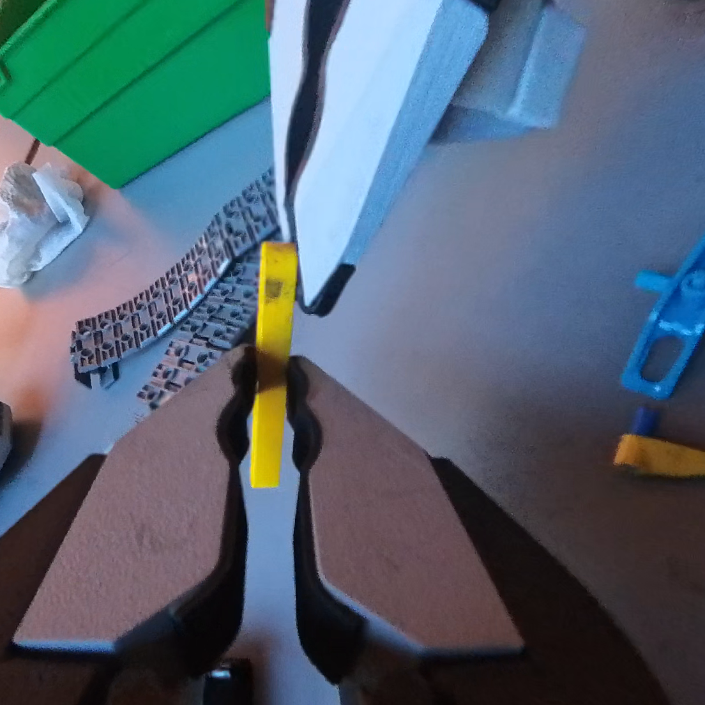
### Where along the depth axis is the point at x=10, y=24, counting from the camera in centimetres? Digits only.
32.1

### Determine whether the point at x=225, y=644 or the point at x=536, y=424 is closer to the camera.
point at x=225, y=644

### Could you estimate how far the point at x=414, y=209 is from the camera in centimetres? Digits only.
22.1

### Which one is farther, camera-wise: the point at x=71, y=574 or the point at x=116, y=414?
point at x=116, y=414

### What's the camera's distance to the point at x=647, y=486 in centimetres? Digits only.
14.1

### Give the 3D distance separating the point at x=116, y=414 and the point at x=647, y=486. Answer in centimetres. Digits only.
22.6

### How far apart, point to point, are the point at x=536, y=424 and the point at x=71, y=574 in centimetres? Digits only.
13.3

